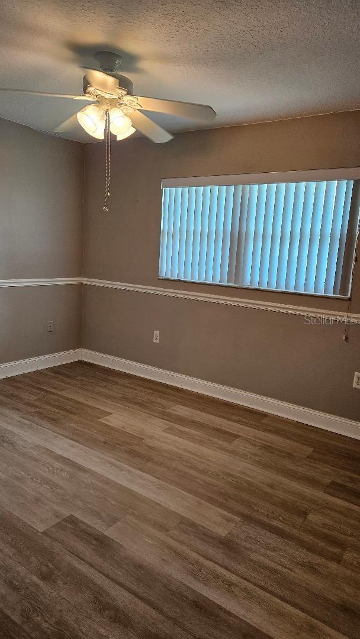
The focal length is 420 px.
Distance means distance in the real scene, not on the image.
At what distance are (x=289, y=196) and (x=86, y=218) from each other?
6.95 ft

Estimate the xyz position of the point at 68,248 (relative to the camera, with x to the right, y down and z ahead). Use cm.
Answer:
(-111, -71, 422)

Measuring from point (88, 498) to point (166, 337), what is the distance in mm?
1944

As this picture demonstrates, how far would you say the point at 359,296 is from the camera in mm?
2873

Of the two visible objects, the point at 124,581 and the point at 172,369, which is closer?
the point at 124,581

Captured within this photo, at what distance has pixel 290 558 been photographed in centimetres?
181

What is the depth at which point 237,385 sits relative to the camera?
139 inches

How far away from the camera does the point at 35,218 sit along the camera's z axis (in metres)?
3.86

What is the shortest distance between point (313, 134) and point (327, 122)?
4.4 inches

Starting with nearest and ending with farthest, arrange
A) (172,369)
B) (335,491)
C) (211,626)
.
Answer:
(211,626) < (335,491) < (172,369)

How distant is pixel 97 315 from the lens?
4367 millimetres

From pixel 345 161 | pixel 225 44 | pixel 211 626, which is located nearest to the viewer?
pixel 211 626

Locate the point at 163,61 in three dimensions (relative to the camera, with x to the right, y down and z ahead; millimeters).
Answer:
(-87, -1325, 2178)

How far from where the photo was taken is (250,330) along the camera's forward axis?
3.39 metres

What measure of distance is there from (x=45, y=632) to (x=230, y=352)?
241cm

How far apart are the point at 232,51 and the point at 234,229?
1.49 meters

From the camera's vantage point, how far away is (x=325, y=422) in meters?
3.12

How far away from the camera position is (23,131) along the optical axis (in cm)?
362

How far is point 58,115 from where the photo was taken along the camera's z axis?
3205 millimetres

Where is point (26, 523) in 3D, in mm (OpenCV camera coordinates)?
(-686, 917, 1900)

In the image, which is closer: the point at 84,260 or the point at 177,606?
the point at 177,606

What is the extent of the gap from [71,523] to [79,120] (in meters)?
1.94

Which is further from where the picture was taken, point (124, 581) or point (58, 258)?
point (58, 258)
